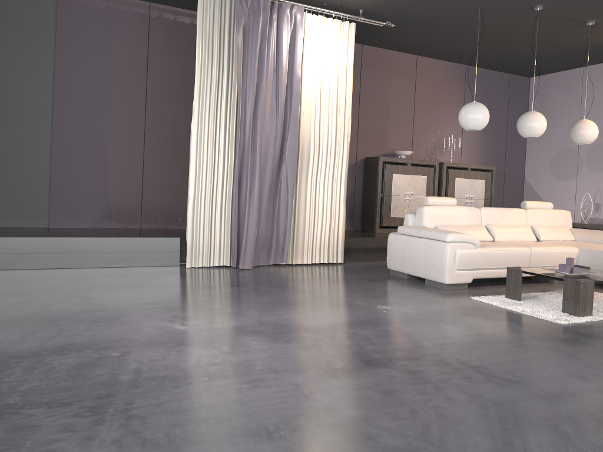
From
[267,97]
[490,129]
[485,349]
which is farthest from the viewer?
[490,129]

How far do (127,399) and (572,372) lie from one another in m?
2.17

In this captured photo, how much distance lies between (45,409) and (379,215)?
5.78m

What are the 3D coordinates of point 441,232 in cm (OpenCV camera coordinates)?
(131, 30, 488)

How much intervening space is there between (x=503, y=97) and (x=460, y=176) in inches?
75.9

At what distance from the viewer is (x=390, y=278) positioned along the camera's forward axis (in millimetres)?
5353

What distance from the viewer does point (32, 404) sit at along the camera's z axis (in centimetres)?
199

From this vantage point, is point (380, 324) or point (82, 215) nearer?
point (380, 324)

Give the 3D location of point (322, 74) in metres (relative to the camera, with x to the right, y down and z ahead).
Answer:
(0.24, -1.45, 5.99)

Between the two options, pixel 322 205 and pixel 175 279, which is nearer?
pixel 175 279

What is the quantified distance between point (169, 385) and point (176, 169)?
4452mm

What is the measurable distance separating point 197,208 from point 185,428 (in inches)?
144

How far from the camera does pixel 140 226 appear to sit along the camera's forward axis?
6266mm

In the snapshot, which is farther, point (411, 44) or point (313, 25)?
point (411, 44)

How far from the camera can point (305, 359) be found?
2.68 metres

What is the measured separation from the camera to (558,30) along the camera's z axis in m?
6.52

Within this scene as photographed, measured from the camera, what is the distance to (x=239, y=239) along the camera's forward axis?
548 centimetres

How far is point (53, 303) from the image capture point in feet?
11.7

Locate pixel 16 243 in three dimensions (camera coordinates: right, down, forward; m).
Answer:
(-2.62, 0.40, 4.80)

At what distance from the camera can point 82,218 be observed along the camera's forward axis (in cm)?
597

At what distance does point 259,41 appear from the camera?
17.9 feet

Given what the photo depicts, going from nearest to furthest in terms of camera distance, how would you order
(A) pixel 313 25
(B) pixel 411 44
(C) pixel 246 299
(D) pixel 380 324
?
(D) pixel 380 324, (C) pixel 246 299, (A) pixel 313 25, (B) pixel 411 44

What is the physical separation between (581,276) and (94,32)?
5549mm
